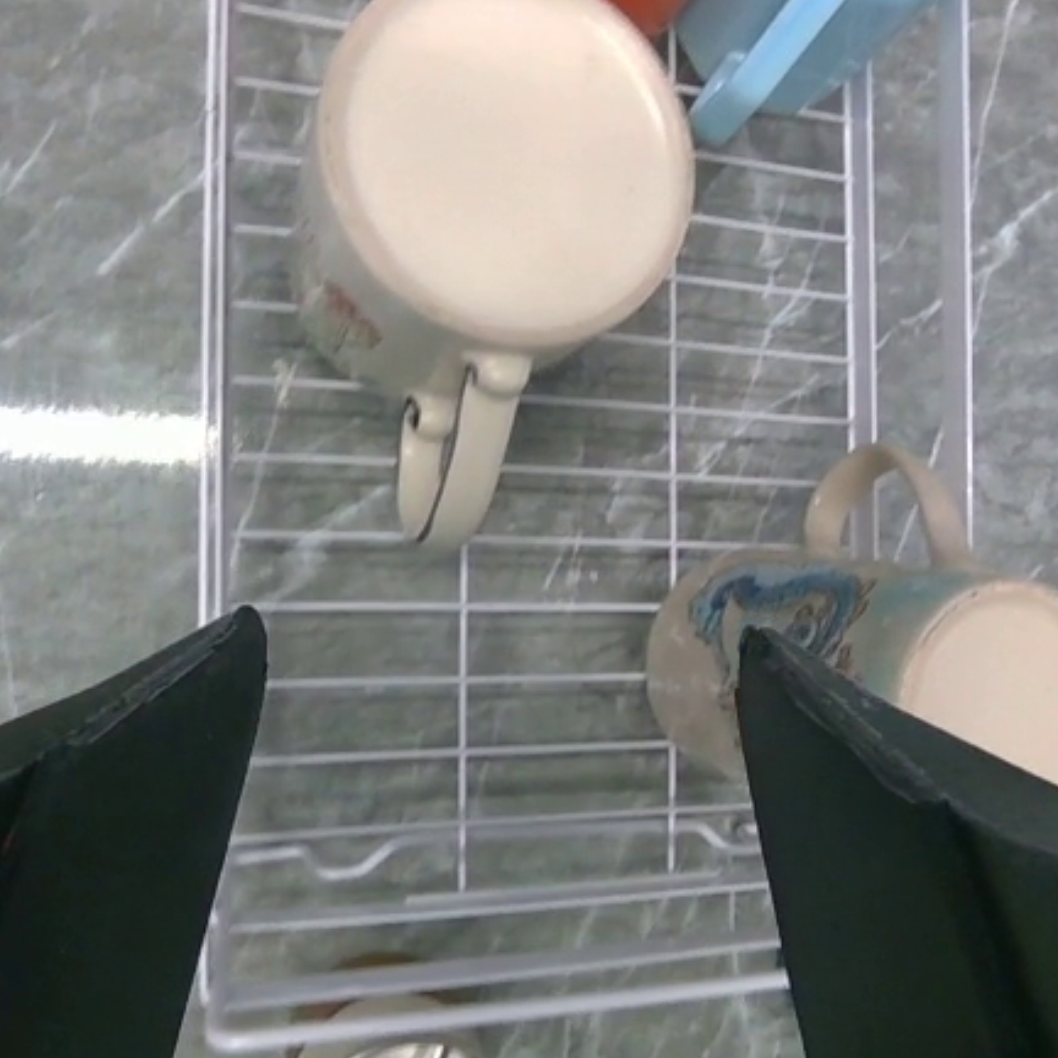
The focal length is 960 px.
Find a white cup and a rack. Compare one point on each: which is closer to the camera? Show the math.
White cup: at (500, 160), depth ~ 24.2 cm
Rack: at (473, 804), depth ~ 40.0 cm
Comparison: 24.2 < 40.0
Closer: white cup
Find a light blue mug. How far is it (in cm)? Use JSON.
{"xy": [789, 18], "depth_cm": 31.7}
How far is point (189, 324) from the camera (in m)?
0.369
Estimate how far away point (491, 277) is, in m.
0.242
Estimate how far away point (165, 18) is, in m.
0.368
